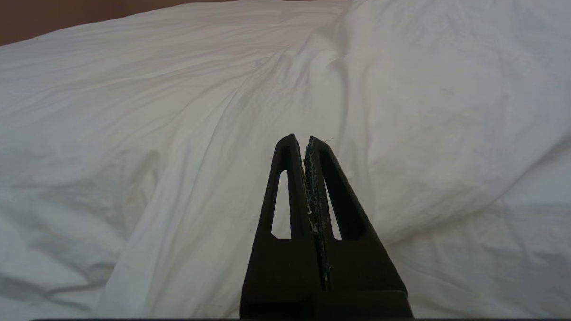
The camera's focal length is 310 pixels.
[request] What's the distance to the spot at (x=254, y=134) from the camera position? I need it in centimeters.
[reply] 35.1 centimetres
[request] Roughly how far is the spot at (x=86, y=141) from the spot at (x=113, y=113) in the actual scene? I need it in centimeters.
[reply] 5.5 centimetres
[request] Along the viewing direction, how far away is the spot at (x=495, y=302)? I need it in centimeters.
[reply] 38.6 centimetres
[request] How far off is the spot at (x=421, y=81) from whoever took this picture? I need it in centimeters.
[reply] 35.5 centimetres
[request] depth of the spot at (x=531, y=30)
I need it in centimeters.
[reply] 38.5 centimetres
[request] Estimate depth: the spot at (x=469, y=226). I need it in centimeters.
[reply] 35.3 centimetres
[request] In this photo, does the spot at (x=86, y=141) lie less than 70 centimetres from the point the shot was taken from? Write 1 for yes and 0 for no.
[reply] 1
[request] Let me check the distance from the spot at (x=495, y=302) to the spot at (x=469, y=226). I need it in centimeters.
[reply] 12.2 centimetres
